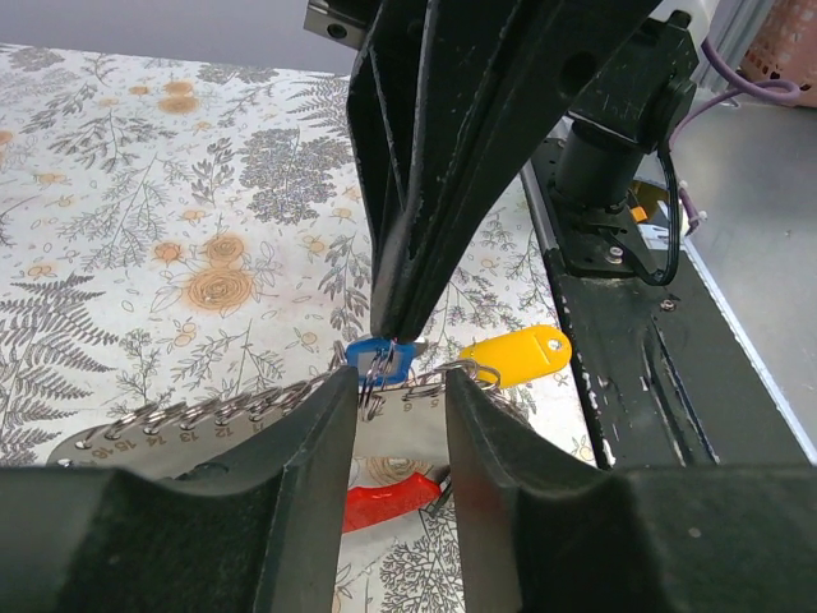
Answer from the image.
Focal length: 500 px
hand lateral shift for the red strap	Left by 1.3 centimeters.
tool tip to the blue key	1.2 centimeters.
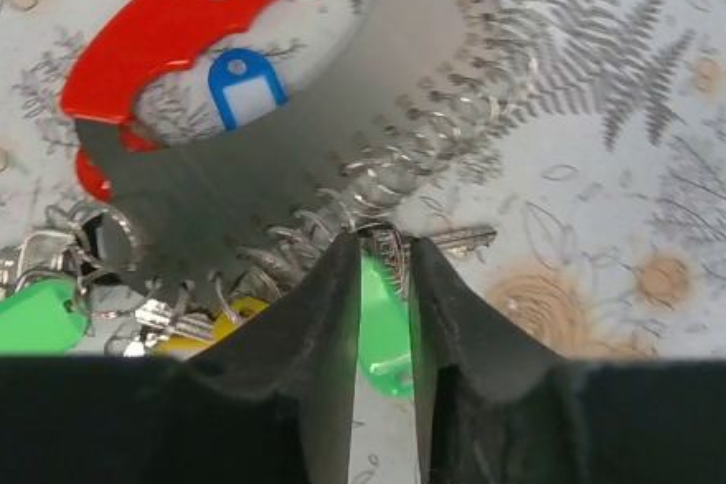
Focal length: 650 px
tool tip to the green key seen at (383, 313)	6.2 centimeters.
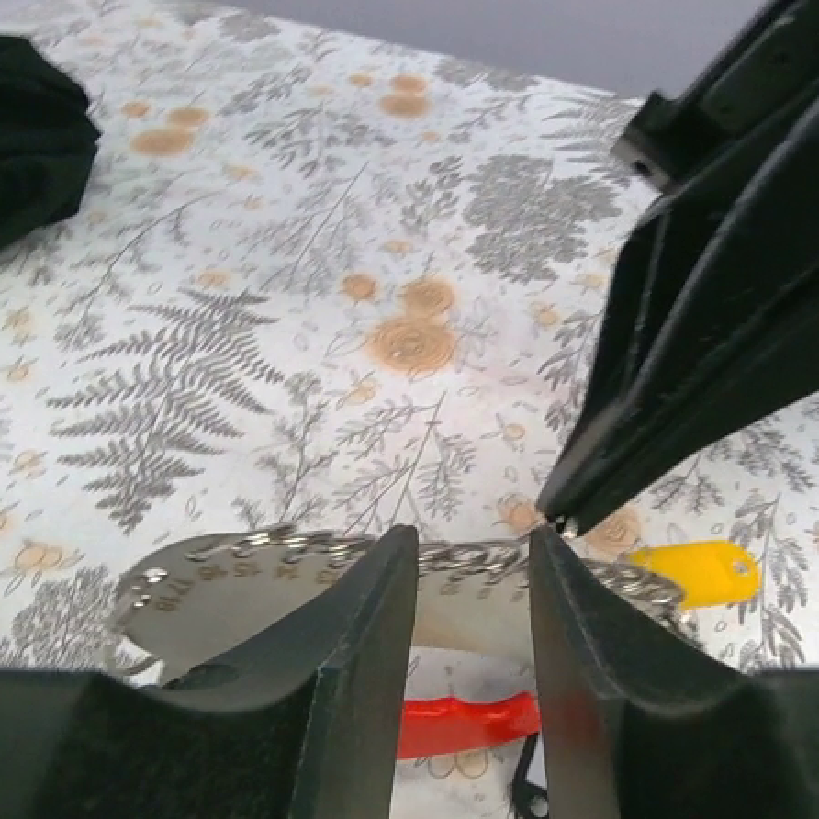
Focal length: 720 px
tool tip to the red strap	9.4 centimeters.
